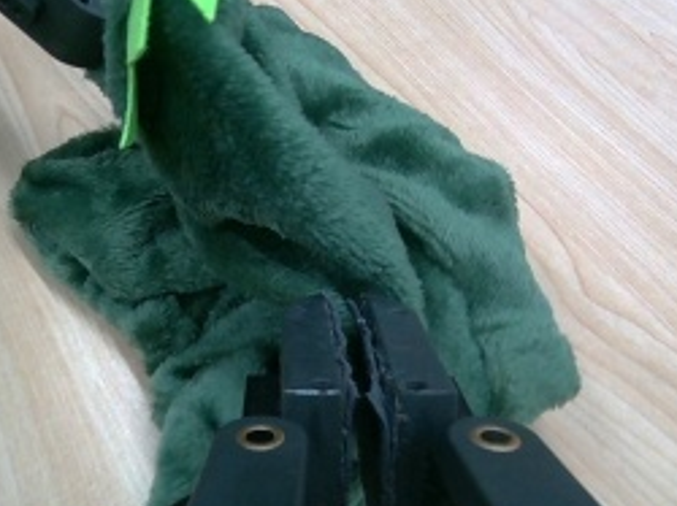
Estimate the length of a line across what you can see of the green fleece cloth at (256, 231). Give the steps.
Physical size: about 12.6 cm
Edge pixels: (79, 293), (473, 156)
Apparent size = sqrt((473 - 79)^2 + (293 - 156)^2) = 417 px
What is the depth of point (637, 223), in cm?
22.6
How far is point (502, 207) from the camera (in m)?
0.156
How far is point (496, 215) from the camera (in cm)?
15.5
